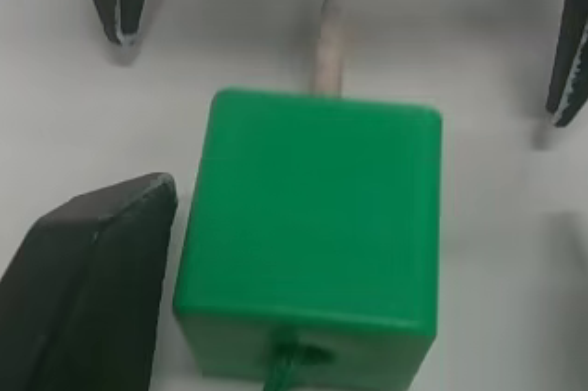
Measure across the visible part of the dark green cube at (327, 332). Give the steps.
Actual span ~ 2.8 cm
Edge pixels: (175, 316), (431, 344)
Apparent span = sqrt((431 - 175)**2 + (344 - 316)**2) = 258 px
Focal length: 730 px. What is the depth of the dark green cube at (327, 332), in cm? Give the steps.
Depth = focal length * actual span / apparent span = 730 * 2.8 / 258 = 7.9 cm
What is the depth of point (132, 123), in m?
0.120
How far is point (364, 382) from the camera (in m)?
0.093
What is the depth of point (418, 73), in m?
0.127
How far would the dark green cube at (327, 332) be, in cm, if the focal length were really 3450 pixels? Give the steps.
Depth = focal length * actual span / apparent span = 3450 * 2.8 / 258 = 37.4 cm
